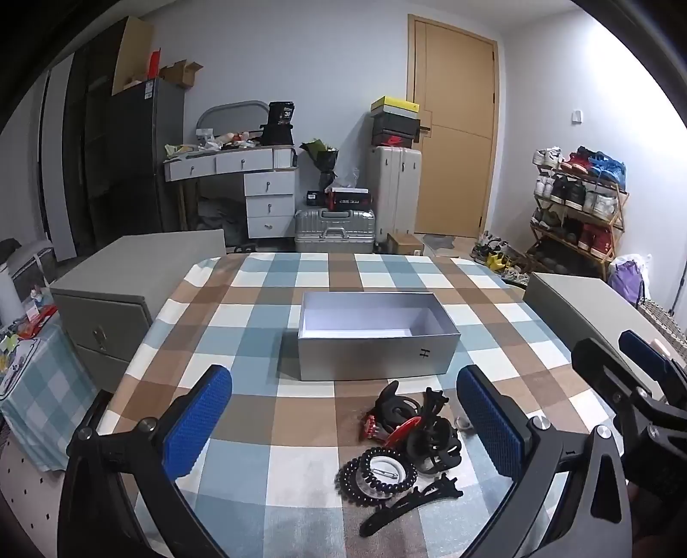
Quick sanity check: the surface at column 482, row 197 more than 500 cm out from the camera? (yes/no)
No
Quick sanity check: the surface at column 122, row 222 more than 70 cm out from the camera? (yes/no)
Yes
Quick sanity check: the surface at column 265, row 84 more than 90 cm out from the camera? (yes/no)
Yes
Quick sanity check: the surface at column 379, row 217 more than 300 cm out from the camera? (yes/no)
No
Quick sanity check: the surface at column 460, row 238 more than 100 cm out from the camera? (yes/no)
Yes
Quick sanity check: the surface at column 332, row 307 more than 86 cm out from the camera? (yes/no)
No
